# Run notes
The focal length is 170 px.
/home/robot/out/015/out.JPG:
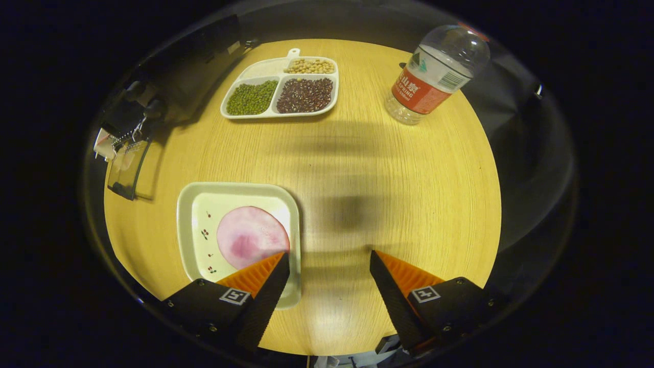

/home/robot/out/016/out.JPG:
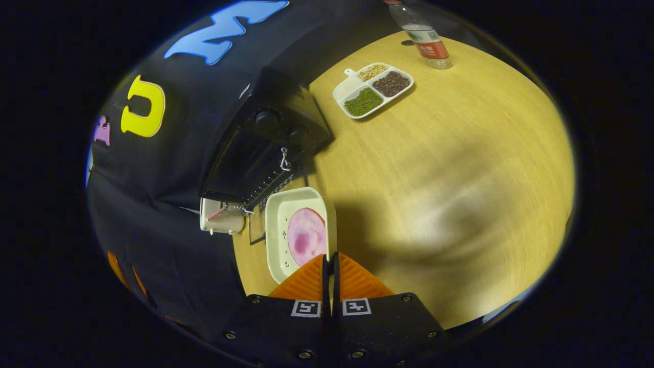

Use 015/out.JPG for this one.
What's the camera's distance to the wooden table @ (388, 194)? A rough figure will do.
17 cm
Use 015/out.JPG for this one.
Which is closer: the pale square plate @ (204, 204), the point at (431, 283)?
the point at (431, 283)
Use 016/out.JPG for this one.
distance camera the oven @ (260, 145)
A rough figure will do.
28 cm
